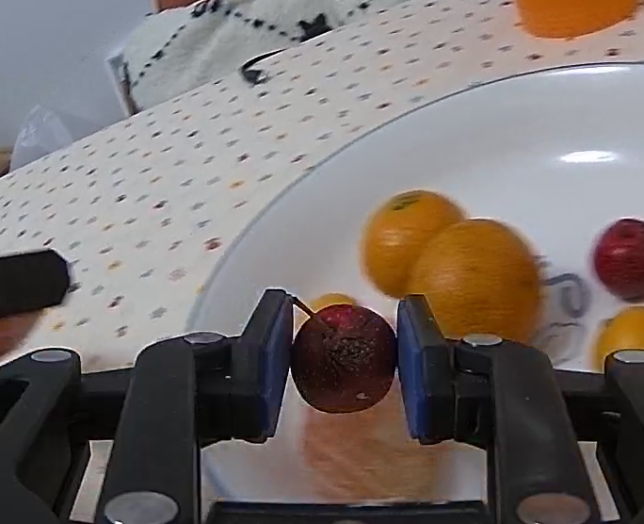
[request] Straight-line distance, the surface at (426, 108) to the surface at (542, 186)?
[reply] 2.3 inches
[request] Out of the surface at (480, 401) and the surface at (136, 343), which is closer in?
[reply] The surface at (480, 401)
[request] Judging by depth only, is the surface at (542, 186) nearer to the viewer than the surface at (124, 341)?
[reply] Yes
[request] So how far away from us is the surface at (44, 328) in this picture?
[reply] 13.7 inches
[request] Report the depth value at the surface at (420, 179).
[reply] 10.8 inches
